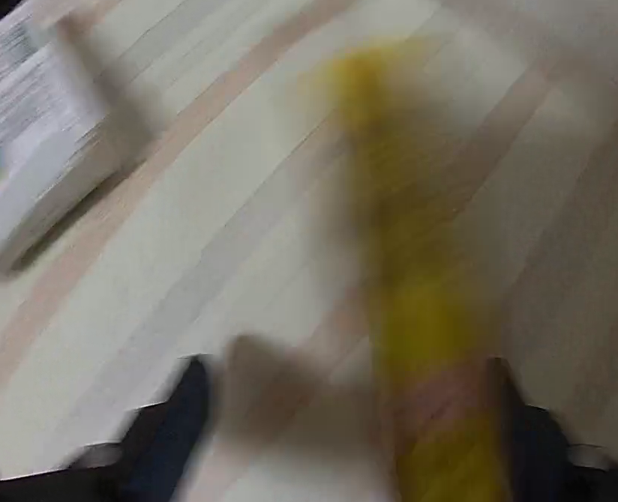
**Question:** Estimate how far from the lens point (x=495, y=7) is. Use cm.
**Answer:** The camera is 14.1 centimeters from point (x=495, y=7).

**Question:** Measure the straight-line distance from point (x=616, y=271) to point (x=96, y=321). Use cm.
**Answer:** Roughly 16.4 centimeters.

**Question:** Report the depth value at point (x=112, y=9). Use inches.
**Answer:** Close to 6.2 inches.

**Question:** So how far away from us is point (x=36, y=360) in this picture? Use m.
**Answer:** The camera is 0.130 meters from point (x=36, y=360).

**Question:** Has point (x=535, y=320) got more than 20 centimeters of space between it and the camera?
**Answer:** No

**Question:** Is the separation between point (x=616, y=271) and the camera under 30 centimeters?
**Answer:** Yes

